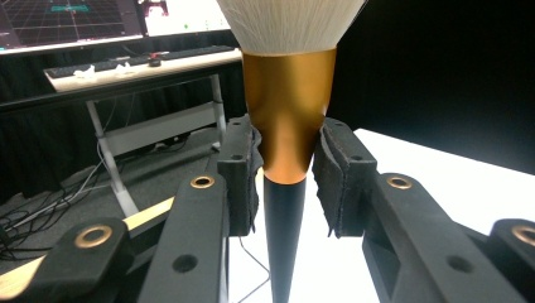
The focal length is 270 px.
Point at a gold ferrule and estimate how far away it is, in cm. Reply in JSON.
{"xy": [287, 78], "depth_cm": 8.7}
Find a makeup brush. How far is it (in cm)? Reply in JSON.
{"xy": [288, 32], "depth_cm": 7.9}
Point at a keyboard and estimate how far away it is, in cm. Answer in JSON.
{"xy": [56, 72], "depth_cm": 124.6}
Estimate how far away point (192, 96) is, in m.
1.94
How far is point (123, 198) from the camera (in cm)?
160.5
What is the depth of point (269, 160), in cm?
10.4
